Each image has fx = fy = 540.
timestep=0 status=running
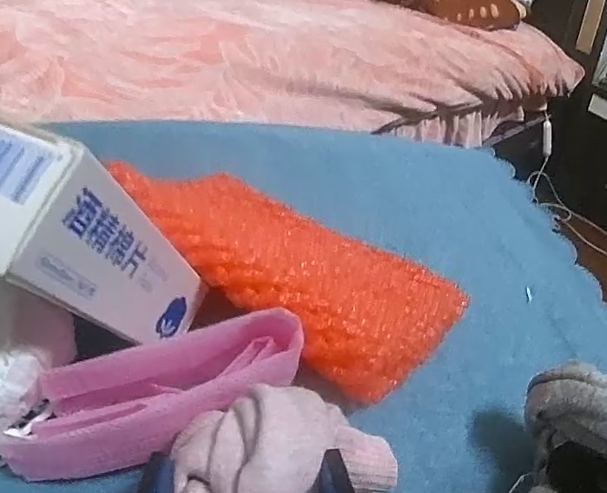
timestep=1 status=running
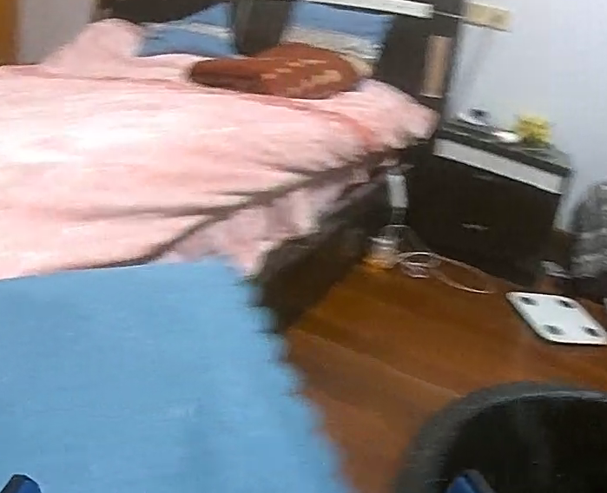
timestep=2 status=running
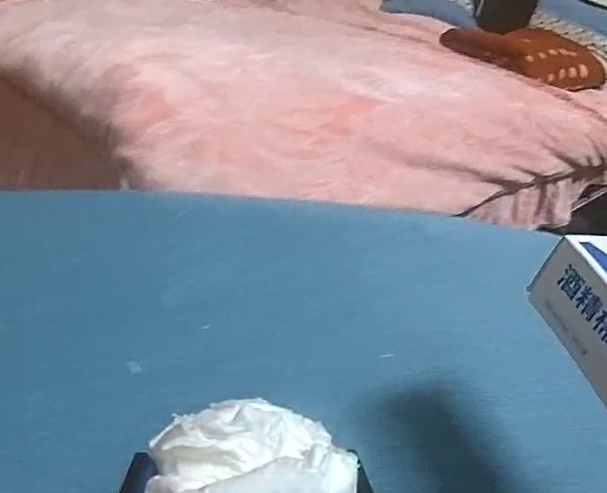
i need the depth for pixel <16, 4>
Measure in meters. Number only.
1.306
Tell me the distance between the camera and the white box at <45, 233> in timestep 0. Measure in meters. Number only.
0.099
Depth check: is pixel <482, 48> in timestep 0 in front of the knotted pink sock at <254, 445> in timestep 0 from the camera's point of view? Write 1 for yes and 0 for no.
0
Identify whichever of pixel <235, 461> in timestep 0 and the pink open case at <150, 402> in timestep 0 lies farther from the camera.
pink open case at <150, 402> in timestep 0
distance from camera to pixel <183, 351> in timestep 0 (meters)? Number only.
0.136
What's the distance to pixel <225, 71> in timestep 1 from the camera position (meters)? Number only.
1.631
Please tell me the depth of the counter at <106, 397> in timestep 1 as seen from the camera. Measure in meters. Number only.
0.316
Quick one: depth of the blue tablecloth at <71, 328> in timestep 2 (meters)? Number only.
0.270
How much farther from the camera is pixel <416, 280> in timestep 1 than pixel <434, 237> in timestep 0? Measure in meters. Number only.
1.417
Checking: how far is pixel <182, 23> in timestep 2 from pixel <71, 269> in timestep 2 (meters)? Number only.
1.063
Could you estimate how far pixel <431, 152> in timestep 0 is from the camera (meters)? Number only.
0.422
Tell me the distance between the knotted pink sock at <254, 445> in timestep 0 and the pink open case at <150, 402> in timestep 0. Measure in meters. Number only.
0.036
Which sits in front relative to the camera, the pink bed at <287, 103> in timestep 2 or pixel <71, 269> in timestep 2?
pixel <71, 269> in timestep 2
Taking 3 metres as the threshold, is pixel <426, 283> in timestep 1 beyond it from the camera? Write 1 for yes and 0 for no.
0
